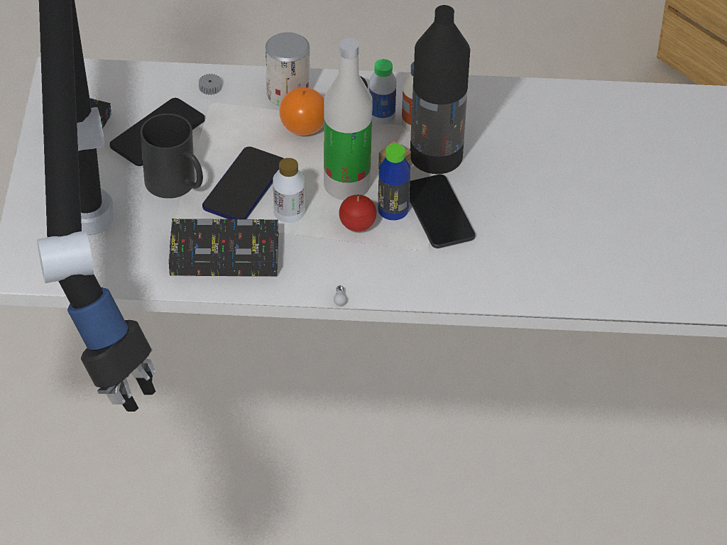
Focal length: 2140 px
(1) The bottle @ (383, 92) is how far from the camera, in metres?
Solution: It's roughly 3.54 metres from the lens.
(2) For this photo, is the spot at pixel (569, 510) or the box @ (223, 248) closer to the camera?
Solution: It's the box @ (223, 248).
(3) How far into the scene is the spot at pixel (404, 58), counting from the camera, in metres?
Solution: Its depth is about 5.02 metres.
